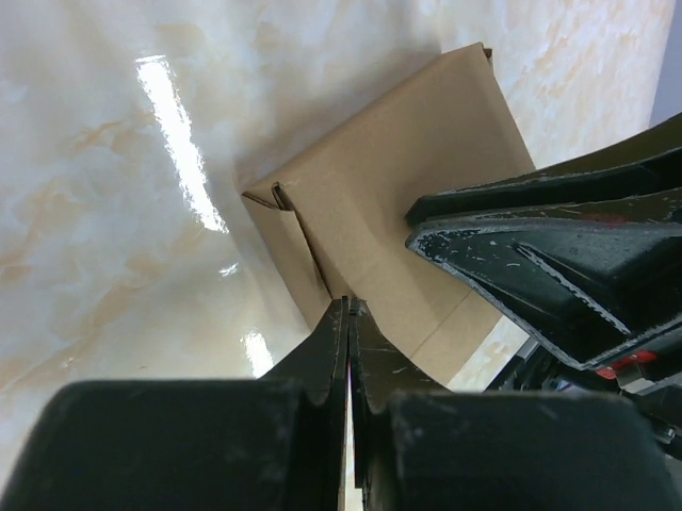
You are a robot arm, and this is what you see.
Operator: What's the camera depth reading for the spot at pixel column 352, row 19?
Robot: 16.4 centimetres
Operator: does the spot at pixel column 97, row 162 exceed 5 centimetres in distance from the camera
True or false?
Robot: true
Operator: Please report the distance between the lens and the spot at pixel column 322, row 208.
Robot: 14.1 centimetres
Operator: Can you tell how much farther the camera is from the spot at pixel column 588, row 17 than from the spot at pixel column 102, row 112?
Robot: 20.0 centimetres
